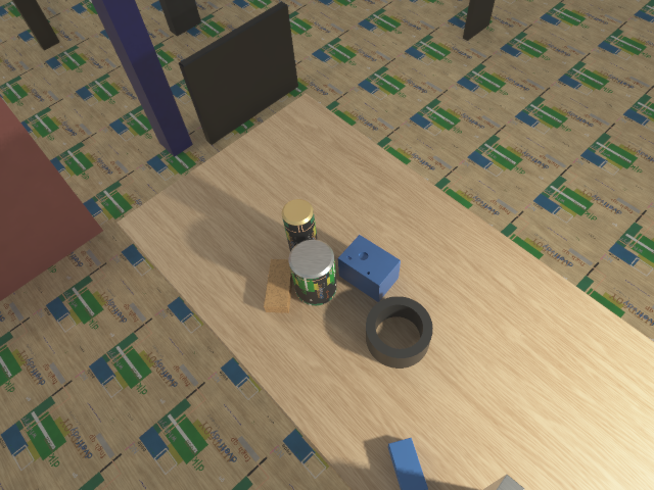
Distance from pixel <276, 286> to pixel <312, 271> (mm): 112 mm
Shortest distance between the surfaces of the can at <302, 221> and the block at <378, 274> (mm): 56 mm
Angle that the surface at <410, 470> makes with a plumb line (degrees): 90°
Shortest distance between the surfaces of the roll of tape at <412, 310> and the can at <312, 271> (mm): 78 mm
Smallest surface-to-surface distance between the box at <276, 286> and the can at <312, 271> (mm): 7 mm
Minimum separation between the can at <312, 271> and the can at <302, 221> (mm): 16 mm
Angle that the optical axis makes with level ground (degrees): 58°
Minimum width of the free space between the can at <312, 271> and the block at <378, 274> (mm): 10 mm
